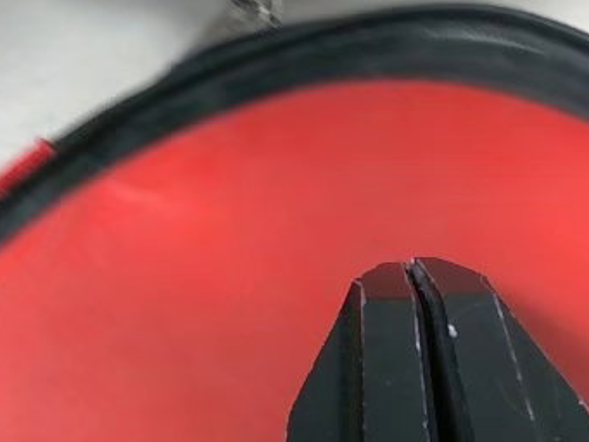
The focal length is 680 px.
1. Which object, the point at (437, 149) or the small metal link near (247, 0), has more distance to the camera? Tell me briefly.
The farther one is the small metal link near (247, 0).
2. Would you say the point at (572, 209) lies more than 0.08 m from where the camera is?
yes
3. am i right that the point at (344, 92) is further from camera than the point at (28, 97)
no
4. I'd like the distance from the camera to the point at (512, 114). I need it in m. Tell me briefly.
Roughly 0.128 m from the viewpoint.
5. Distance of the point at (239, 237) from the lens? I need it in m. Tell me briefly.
Estimated at 0.121 m.
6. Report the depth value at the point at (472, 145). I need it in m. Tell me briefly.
I'd say 0.125 m.
